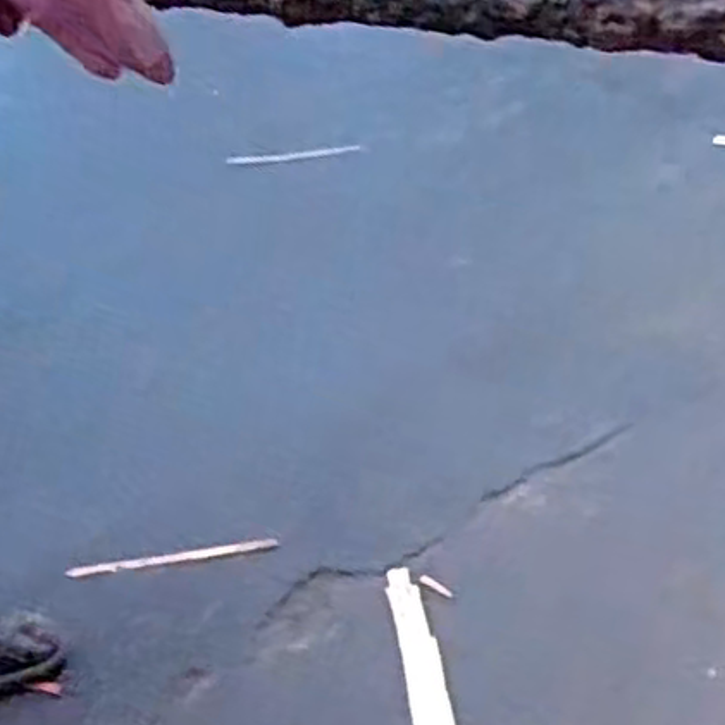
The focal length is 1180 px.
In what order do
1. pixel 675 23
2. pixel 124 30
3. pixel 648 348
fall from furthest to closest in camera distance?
1. pixel 648 348
2. pixel 124 30
3. pixel 675 23

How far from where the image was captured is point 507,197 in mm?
2242

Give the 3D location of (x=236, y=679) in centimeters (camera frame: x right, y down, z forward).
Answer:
(-14.8, 37.2, 135.5)

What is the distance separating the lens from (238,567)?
1525mm

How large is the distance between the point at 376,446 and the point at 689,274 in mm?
732

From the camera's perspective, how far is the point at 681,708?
114.8cm

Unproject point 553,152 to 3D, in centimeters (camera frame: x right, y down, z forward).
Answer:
(36.1, -39.3, 229.2)

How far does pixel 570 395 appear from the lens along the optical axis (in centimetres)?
198.4

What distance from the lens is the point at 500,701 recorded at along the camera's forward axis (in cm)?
115.3

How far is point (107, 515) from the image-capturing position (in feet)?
5.110

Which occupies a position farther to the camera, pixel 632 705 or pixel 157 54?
pixel 632 705

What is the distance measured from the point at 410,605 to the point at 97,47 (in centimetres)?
74.6

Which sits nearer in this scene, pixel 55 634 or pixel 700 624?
pixel 700 624

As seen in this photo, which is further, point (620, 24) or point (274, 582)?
point (274, 582)

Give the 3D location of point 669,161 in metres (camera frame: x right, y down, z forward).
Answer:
(0.575, -0.373, 2.274)

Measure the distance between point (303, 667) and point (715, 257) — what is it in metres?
1.233

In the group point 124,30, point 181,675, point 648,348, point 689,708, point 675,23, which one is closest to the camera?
point 675,23

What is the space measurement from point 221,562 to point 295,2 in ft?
3.165

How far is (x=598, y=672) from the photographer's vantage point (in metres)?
1.188

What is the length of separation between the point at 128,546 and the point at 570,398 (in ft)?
2.584

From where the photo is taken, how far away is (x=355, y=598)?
4.579 ft

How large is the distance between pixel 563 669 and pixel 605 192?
127.5 centimetres

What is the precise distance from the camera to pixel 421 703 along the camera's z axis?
118.6 cm
